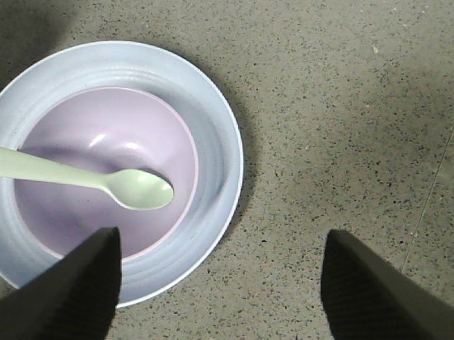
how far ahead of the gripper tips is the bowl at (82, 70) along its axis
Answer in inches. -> 10.9 in
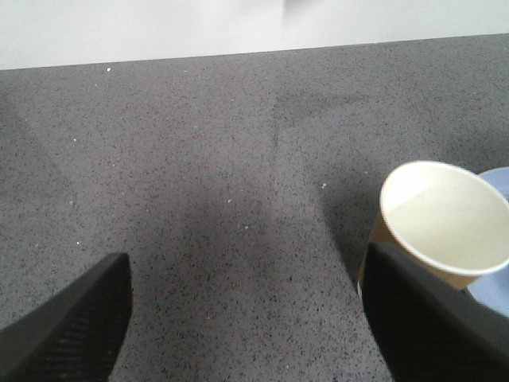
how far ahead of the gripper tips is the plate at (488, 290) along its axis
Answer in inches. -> 7.2 in
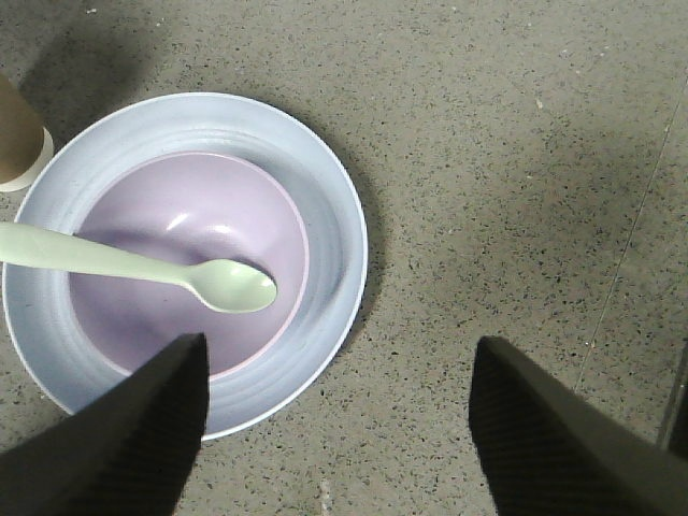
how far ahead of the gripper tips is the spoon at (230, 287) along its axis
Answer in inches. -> 7.9 in
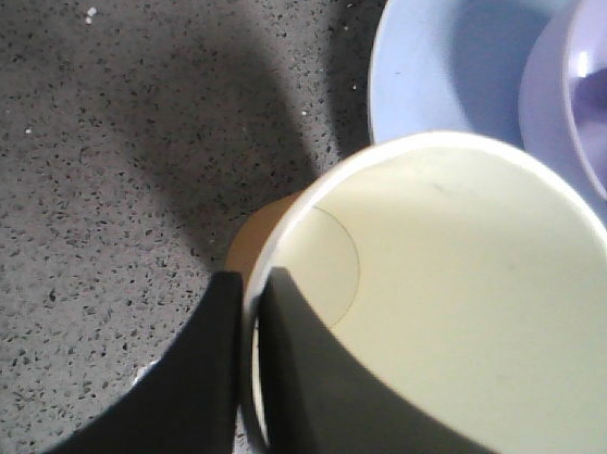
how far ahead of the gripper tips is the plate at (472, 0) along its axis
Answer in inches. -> 6.8 in
